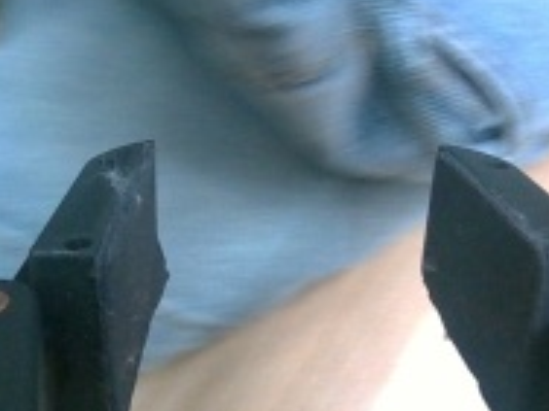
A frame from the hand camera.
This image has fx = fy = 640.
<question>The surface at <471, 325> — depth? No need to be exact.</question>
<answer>9 cm</answer>
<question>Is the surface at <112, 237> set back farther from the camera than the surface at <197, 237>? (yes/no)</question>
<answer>no</answer>
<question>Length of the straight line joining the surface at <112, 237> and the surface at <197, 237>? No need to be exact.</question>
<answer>11 cm</answer>
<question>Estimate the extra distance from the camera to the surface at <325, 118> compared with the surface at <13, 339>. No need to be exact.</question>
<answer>12 cm</answer>
